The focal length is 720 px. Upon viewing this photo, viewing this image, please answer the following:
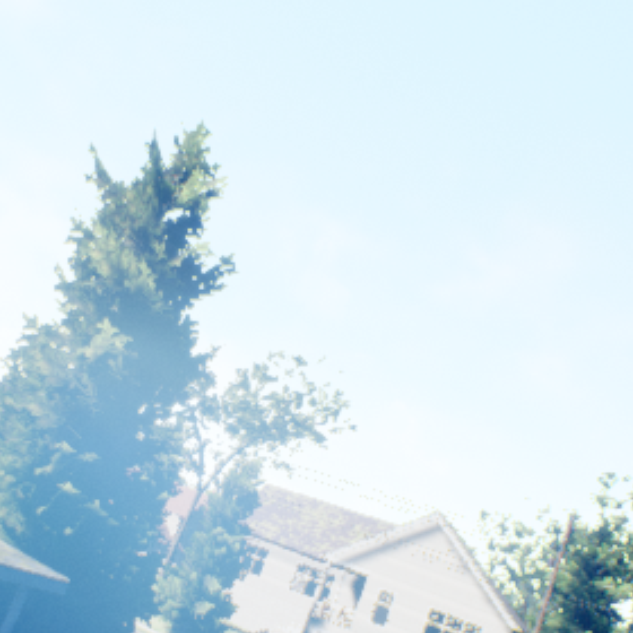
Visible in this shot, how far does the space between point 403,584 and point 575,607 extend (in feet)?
33.9

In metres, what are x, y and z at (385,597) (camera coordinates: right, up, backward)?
(4.09, -17.13, -43.19)

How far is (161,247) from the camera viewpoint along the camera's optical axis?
1788 cm

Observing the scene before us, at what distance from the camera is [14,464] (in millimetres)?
17013

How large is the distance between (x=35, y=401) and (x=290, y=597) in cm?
3387

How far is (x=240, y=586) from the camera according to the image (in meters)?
47.4

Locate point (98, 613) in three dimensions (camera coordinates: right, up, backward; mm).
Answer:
(-5506, -7582, -16964)

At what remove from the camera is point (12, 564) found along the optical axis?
46.7 ft

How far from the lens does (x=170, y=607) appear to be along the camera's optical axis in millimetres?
36680

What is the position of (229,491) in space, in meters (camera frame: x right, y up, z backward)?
(-4.91, -9.93, -39.52)

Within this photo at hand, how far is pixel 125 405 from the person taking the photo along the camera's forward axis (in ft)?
58.1

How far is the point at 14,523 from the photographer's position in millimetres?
17416

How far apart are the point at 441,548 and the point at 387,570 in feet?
10.5

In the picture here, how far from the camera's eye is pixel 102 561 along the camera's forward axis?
62.7ft

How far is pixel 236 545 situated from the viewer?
37.9 meters

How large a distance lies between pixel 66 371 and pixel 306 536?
1371 inches
